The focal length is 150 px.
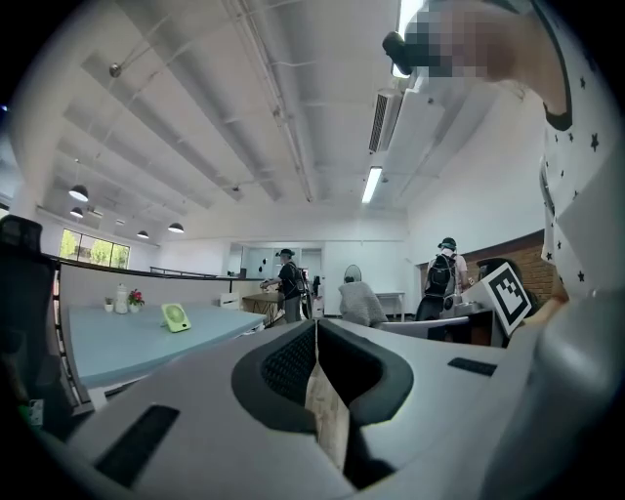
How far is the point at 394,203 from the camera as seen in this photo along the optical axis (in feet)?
12.928

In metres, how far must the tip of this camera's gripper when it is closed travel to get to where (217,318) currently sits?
1.131

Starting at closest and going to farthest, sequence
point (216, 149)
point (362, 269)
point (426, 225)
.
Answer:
1. point (216, 149)
2. point (426, 225)
3. point (362, 269)

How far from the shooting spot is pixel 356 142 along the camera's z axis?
231.3 cm

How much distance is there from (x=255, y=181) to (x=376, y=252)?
3810 mm

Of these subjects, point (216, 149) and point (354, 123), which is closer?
point (354, 123)

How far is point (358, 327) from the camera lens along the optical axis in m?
0.090

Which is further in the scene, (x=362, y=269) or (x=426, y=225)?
(x=362, y=269)

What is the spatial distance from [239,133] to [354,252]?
13.017 ft

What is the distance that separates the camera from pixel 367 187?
2.713m

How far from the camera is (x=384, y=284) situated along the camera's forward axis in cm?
374.7

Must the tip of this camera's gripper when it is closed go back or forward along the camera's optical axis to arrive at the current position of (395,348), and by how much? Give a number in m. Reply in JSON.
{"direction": "back", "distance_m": 0.049}

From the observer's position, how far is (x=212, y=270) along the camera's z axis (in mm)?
4598

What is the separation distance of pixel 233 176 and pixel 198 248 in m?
3.100

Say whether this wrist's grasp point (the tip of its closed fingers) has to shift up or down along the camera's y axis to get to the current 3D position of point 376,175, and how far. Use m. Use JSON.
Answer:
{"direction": "up", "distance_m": 1.330}

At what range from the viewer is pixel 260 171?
11.285ft

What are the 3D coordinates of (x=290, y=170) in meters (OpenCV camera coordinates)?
(-0.565, -1.901, 3.333)

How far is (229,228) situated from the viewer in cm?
478.3

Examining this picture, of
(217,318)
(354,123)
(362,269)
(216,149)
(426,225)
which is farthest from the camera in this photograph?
(362,269)

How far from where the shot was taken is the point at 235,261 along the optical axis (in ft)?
17.972

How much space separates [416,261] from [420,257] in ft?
0.654

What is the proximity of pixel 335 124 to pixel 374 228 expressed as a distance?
2.930 meters

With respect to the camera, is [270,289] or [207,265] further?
[207,265]

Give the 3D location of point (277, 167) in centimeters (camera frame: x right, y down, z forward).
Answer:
(-87.1, -196.5, 327.1)

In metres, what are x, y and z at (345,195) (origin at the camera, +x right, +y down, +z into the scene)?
(0.929, -1.538, 4.141)

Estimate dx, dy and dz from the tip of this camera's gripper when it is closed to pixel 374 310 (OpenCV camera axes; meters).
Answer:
(0.058, 0.014, 0.037)

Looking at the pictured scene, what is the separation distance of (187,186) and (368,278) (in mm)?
6169
